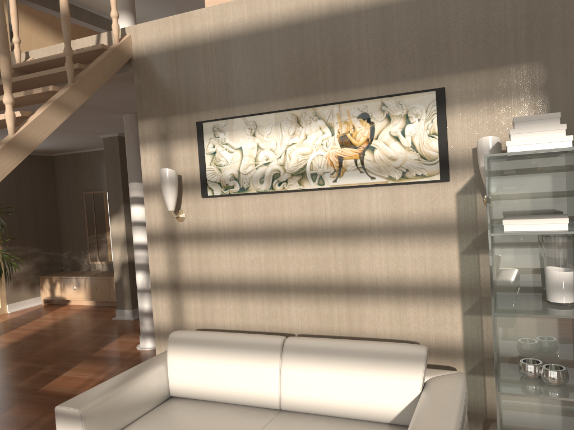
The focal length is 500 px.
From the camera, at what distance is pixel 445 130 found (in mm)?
2588

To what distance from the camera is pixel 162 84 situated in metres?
3.30

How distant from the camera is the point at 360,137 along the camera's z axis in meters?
2.78

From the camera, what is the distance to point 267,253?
3070mm

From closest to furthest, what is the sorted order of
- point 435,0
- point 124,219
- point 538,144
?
point 538,144
point 435,0
point 124,219

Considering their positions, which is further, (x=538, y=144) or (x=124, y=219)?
(x=124, y=219)

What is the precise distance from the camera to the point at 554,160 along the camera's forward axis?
217cm

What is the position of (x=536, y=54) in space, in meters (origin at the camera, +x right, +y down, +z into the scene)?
(1.21, -0.78, 2.42)

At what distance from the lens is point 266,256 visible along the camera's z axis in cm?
307

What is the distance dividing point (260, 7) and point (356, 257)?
1597 millimetres

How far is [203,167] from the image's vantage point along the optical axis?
10.5 ft

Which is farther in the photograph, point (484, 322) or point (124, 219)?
point (124, 219)

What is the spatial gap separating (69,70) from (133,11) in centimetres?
246

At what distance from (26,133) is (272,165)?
52.9 inches

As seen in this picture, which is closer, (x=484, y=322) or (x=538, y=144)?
(x=538, y=144)

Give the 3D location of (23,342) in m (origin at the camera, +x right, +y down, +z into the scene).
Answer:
(-3.01, 1.45, 5.67)

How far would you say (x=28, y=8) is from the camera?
16.6 feet

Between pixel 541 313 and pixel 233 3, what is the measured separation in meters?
2.41

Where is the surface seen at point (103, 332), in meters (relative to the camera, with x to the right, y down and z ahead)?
(-2.17, 1.39, 5.88)

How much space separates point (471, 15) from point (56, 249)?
759 cm

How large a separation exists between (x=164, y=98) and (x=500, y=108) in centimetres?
206

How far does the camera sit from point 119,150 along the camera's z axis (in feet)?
20.8

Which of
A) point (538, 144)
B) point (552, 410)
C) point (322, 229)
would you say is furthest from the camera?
point (322, 229)
